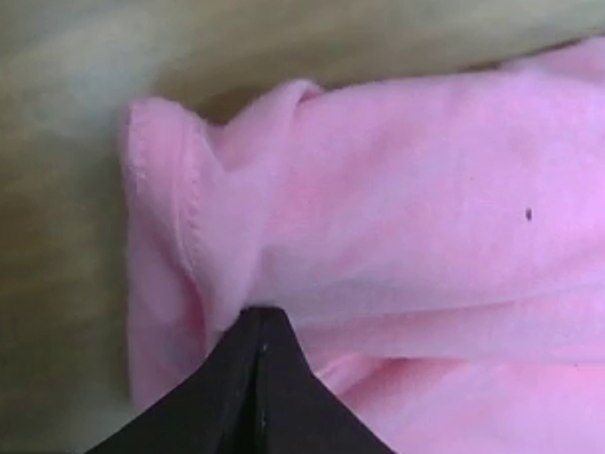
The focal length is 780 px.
The surface at (219, 443) is how far from the surface at (510, 341)? A rough figure will do. 86 mm
How much is the distance from the surface at (548, 157) to the surface at (580, 131)? A rough figure will do. 8 mm
Depth-wise, which is further back, the surface at (219, 443) or the surface at (187, 355)? The surface at (187, 355)
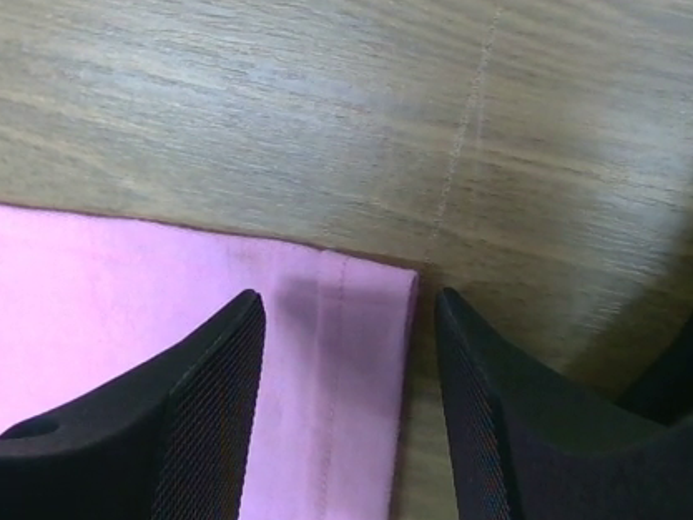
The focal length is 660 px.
The surface at (388, 261) is how far from the surface at (63, 153)? A rough figure will do. 87 mm
How much is the distance from the surface at (309, 170) to the surface at (112, 160)? A rough figure will do. 52 mm
Depth-wise, which is further back, the surface at (388, 261) or the surface at (456, 331)? The surface at (388, 261)
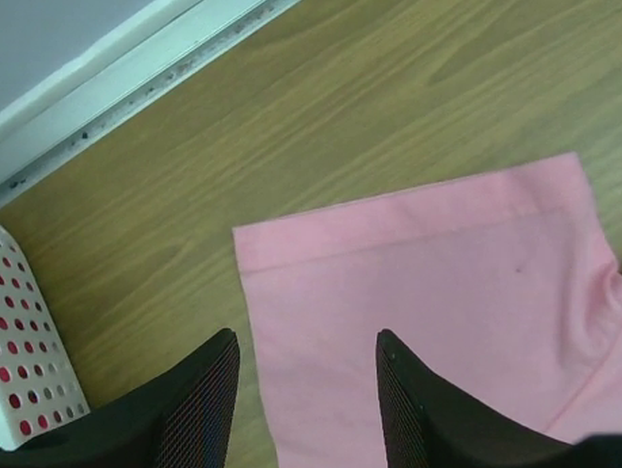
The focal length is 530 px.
The surface at (29, 379) is how far from the surface at (122, 202)? A rough figure will do. 99 mm
How much is the distance from the surface at (602, 213) to the surface at (225, 171)? A rough figure will do. 182 mm
Depth-wise, which is further back, the surface at (122, 202) or the surface at (29, 379)? The surface at (122, 202)
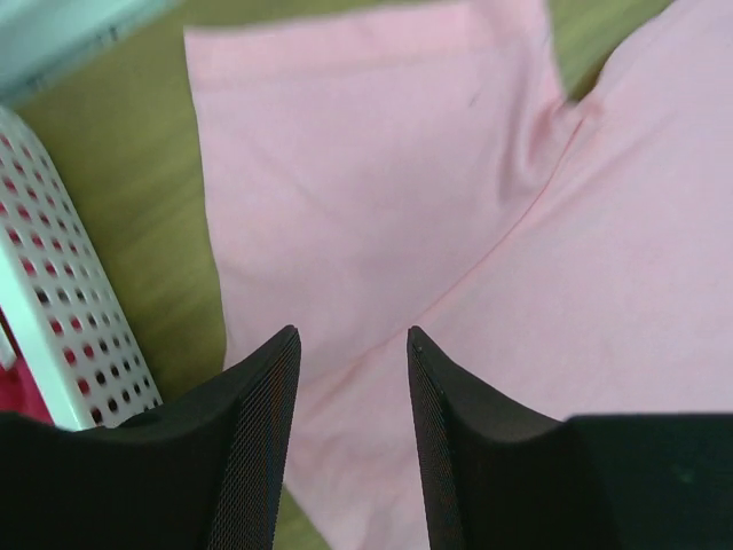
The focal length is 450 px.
The surface at (326, 202) is how far from the surface at (593, 130)? A rough figure will do. 133 mm
How much is the distance from the surface at (310, 178) to the surface at (195, 134)? A rough figure will do. 61 mm
